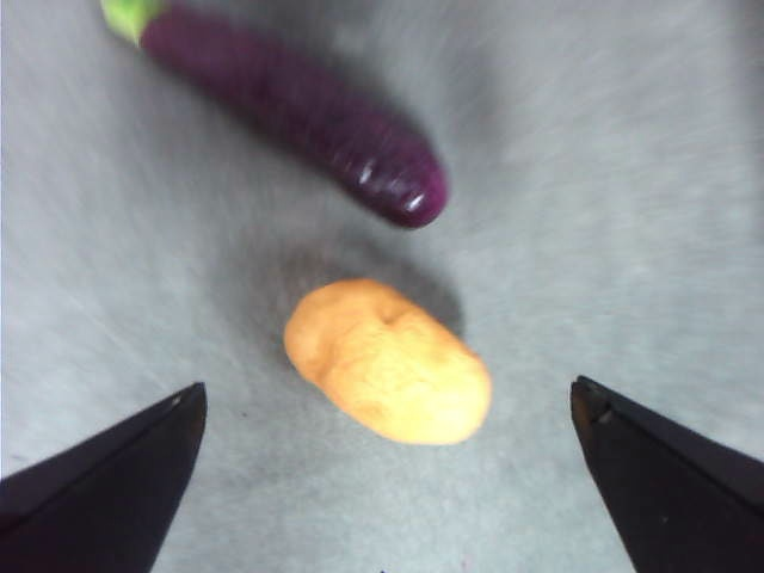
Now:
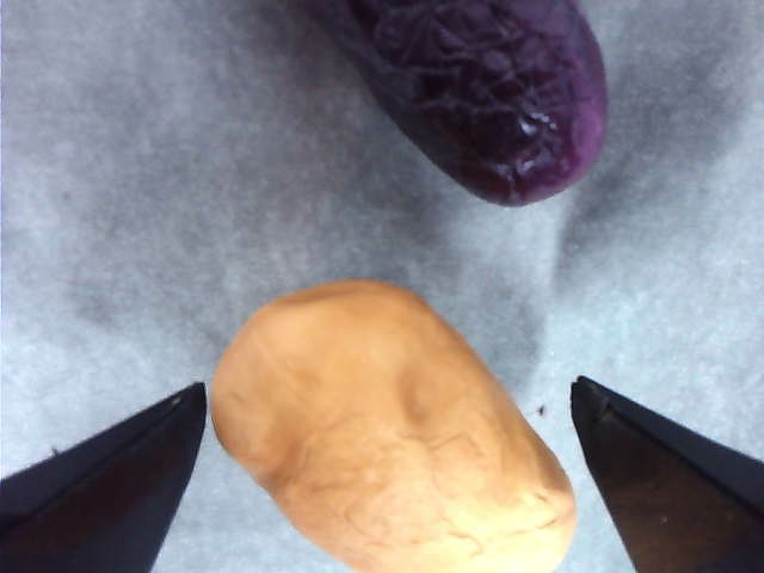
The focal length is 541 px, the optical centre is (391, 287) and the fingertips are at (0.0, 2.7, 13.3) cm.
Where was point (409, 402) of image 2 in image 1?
[381, 314]
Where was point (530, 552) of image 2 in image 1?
[462, 388]
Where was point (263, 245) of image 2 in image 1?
[296, 279]
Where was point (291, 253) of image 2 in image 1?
[311, 281]
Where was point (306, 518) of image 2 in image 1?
[342, 386]
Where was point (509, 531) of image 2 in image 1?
[447, 377]
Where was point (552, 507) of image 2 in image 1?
[468, 364]
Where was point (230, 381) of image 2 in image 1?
[295, 325]
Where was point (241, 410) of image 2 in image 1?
[302, 337]
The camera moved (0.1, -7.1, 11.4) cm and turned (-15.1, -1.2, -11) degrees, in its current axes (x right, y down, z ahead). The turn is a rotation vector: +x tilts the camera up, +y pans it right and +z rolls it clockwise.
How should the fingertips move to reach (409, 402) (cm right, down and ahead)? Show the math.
Same point in image 1: (381, 314)
Lens distortion: small
Corrected for the turn = (381, 314) rotated by (15.1, 1.2, 11) degrees = (401, 169)
Shift in y = 169 - 402 = -233 px
Pixels from centre = 169 - 287 = -118 px
Depth = (focal length · move down - pixels from centre · move ahead) / shift = (541 · (-7.1) - (-118) · 11.4) / (-233) = (-3841.1 - (-1345.2)) / (-233) = -2495.9 / (-233) = 10.7 cm
Right of the camera = (x - centre x) · depth / focal length = (409 - 391) · 10.7 / 541 = 0.4 cm
Down from the camera = (y - centre y) · depth / focal length = (402 - 287) · 10.7 / 541 = 2.3 cm
From the fingertips = (right, down, depth) - fingertips = (0.4, 2.3, 10.7) - (0.0, 2.7, 13.3) = (0.4, -0.4, -2.6) cm
Between the fingers? maybe
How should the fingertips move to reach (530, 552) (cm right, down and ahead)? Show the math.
Same point in image 1: (462, 388)
Lens distortion: small
Corrected for the turn = (462, 388) rotated by (15.1, 1.2, 11) degrees = (466, 258)
Shift in y = 258 - 552 = -294 px
Pixels from centre = 258 - 287 = -29 px
Depth = (focal length · move down - pixels from centre · move ahead) / shift = (541 · (-7.1) - (-29) · 11.4) / (-294) = (-3841.1 - (-330.6)) / (-294) = -3510.5 / (-294) = 11.9 cm
Right of the camera = (x - centre x) · depth / focal length = (530 - 391) · 11.9 / 541 = 3.1 cm
Down from the camera = (y - centre y) · depth / focal length = (552 - 287) · 11.9 / 541 = 5.8 cm
From the fingertips = (right, down, depth) - fingertips = (3.1, 5.8, 11.9) - (0.0, 2.7, 13.3) = (3.1, 3.1, -1.4) cm
Between the fingers? no
